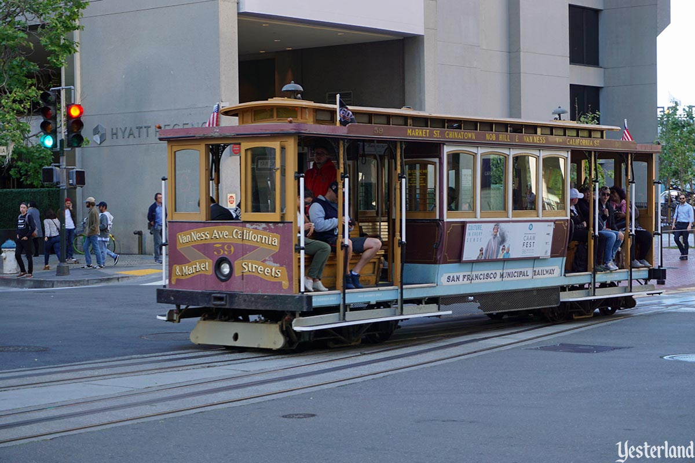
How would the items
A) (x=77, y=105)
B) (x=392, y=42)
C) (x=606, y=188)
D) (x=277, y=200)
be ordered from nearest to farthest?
(x=277, y=200), (x=606, y=188), (x=77, y=105), (x=392, y=42)

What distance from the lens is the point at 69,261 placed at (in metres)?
27.2

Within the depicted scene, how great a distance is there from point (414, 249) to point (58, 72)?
2873 cm

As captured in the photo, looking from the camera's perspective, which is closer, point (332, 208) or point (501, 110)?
point (332, 208)

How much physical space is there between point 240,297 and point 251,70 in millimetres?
28219

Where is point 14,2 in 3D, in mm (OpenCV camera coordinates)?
(-8760, -6035, 26516)

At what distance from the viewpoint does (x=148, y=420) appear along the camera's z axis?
8.21 meters

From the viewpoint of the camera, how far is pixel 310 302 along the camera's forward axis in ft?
38.2

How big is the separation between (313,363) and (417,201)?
10.8 feet

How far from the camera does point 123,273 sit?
2431 centimetres

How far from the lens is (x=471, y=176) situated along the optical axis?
44.9 ft

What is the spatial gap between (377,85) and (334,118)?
75.7 ft

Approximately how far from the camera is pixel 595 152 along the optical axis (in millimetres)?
16172

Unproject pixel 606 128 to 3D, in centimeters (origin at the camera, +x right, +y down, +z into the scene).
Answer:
(422, -168, 1644)

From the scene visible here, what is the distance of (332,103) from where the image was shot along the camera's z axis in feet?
119

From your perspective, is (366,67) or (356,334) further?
(366,67)

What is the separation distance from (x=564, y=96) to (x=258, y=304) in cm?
3143

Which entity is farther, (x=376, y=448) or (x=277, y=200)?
(x=277, y=200)

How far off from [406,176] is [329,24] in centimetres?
1837

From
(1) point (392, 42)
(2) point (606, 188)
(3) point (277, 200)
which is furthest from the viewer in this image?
(1) point (392, 42)

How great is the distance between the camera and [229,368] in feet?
36.1

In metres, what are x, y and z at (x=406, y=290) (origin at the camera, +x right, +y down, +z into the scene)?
(0.77, 0.76, 13.02)

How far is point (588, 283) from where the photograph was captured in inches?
631
